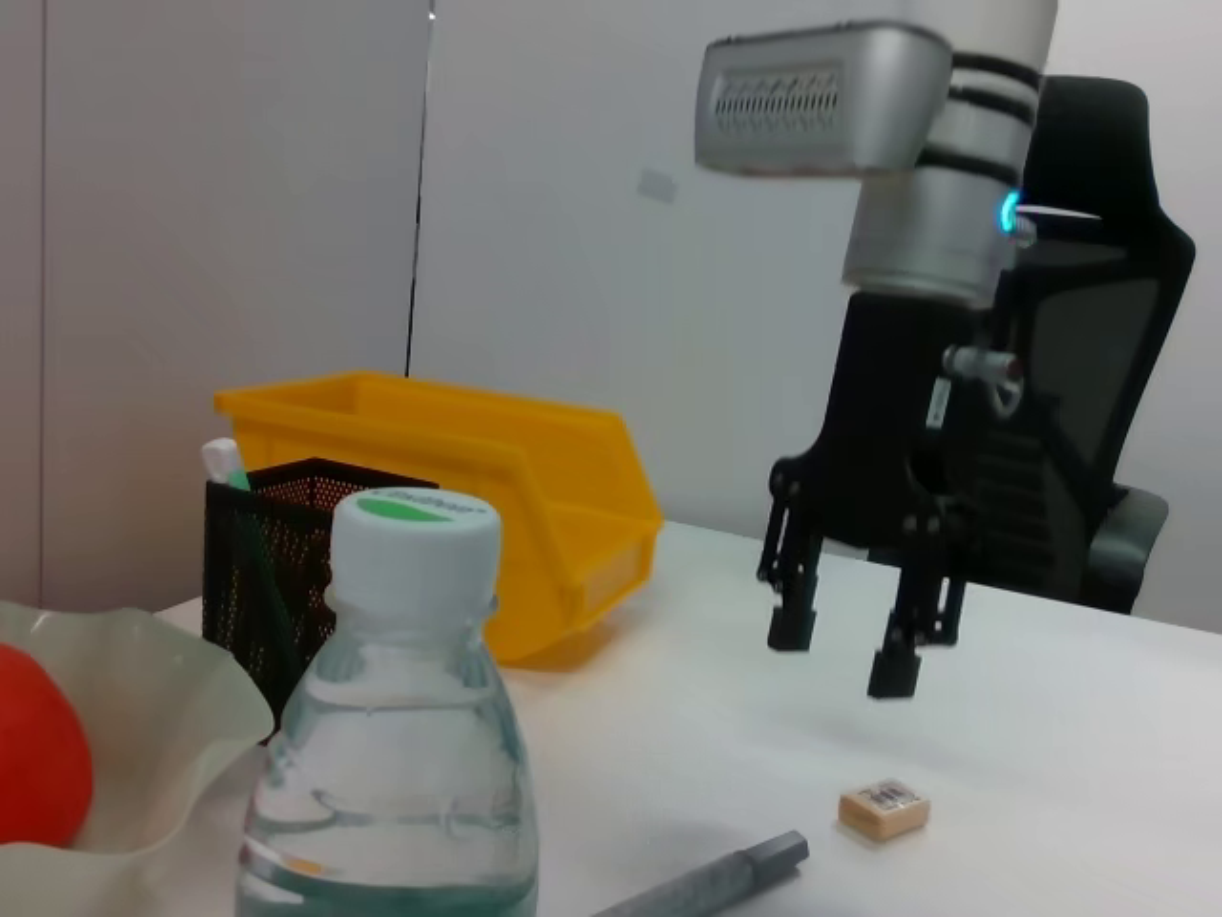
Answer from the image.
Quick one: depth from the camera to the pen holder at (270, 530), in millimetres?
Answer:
471 mm
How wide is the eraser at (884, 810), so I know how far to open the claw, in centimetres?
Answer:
2.4 cm
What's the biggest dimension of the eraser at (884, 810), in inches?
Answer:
1.4 in
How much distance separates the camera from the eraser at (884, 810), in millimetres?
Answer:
467 mm
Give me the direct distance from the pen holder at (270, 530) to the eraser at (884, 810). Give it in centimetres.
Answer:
27.1 cm
